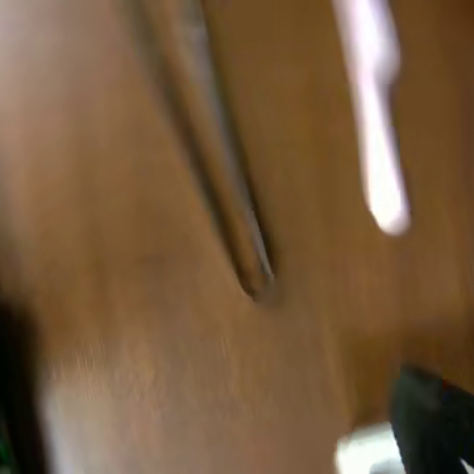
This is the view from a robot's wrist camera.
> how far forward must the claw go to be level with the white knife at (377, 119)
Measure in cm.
21 centimetres in the pointing direction.
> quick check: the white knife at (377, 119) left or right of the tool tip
Looks like right.
